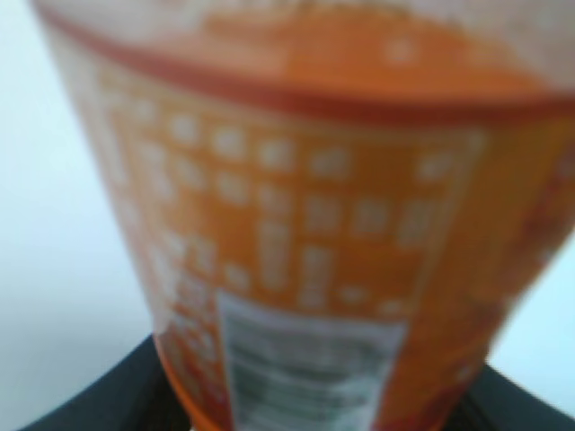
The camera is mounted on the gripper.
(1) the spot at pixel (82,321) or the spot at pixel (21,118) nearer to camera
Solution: The spot at pixel (82,321)
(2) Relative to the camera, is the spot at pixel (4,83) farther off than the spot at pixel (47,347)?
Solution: Yep
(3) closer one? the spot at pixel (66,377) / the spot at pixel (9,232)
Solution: The spot at pixel (66,377)
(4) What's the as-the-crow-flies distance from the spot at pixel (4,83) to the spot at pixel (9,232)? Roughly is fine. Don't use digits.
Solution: Twelve centimetres
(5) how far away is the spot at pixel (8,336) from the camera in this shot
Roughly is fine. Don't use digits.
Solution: Seventeen centimetres
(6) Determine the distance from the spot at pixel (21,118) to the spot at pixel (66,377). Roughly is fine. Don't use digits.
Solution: Seventeen centimetres
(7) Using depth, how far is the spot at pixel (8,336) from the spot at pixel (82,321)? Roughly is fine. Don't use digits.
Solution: Three centimetres
